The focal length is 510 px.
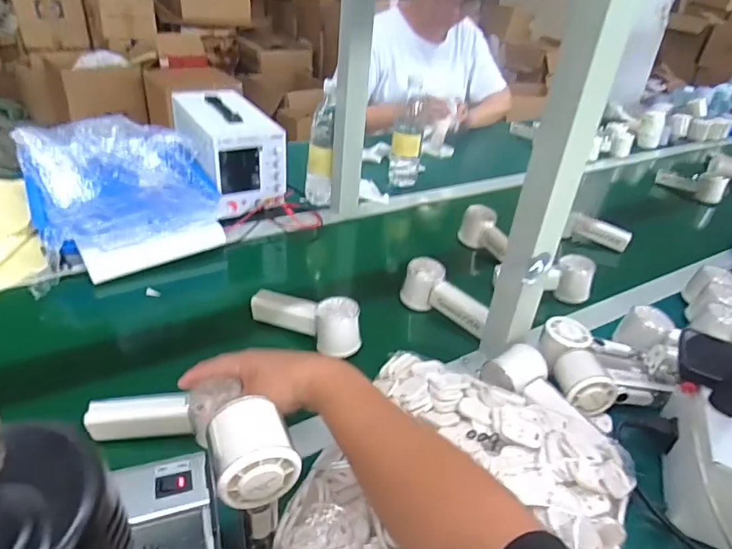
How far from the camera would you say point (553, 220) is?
537mm

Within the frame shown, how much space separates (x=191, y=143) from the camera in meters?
0.877

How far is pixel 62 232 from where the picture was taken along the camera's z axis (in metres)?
0.682

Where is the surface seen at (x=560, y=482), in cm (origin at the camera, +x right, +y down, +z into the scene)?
(17.3, 18.5, 44.6)

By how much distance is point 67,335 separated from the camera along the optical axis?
69.7 cm

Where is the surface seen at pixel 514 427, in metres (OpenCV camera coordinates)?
(0.145, 0.149, 0.489)

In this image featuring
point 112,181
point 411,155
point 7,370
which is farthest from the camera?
point 411,155

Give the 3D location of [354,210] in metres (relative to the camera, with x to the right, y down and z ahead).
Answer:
(-0.022, -0.119, 0.936)

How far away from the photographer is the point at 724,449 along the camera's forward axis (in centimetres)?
42.7

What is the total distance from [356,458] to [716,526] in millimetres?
304

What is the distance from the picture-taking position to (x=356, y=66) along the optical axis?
788 millimetres

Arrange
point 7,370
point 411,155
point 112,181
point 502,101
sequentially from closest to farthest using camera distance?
point 7,370 < point 112,181 < point 411,155 < point 502,101

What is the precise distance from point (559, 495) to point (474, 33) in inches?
49.04

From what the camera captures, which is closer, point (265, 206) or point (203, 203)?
point (203, 203)

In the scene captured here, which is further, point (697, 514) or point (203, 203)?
point (203, 203)

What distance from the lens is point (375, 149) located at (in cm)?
115.4

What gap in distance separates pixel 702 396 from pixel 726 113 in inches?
60.66

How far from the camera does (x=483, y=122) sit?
51.68 inches

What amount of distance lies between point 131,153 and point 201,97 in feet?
0.544

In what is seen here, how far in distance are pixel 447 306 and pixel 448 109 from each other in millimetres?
659

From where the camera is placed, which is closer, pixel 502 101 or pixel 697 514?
pixel 697 514

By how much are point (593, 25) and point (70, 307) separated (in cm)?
138.9

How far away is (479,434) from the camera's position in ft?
1.574
